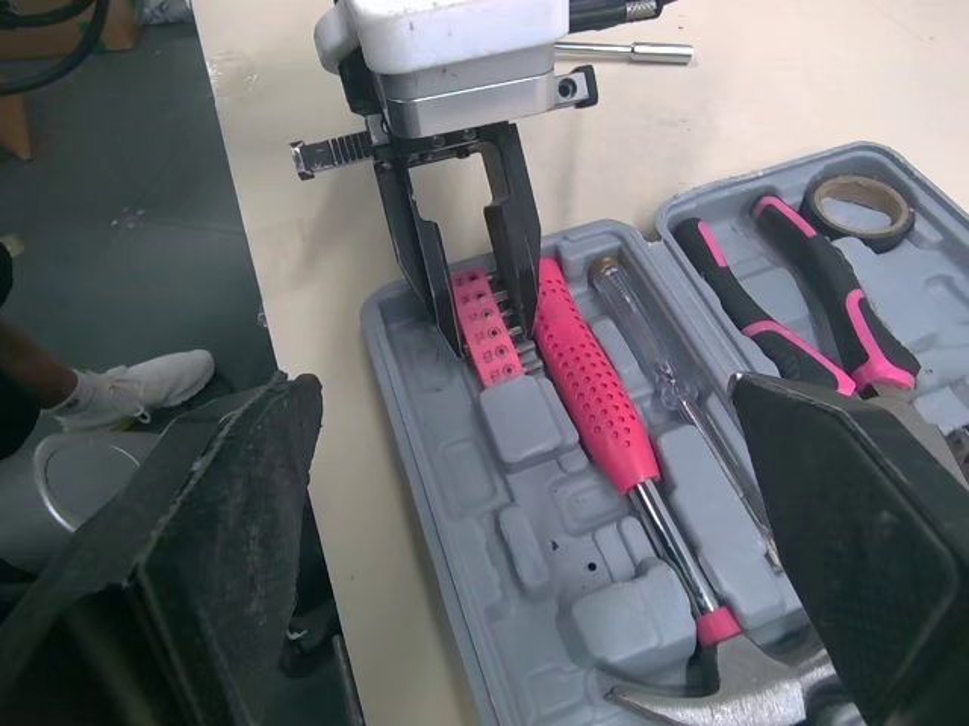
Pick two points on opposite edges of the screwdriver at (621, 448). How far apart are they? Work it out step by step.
Physical size ≈ 13.0 cm
Opposite edges: (539, 295), (724, 639)
Size in the image = √((724 - 539)² + (639 - 295)²) = 391 px
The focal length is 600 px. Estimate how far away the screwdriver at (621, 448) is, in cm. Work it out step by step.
Depth = focal length × physical size / size in the image = 600 × 13.0 / 391 = 19.9 cm
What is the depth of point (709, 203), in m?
0.254
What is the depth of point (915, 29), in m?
0.324
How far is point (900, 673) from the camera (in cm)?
6.2
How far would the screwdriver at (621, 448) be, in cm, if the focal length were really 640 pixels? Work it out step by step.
Depth = focal length × physical size / size in the image = 640 × 13.0 / 391 = 21.3 cm
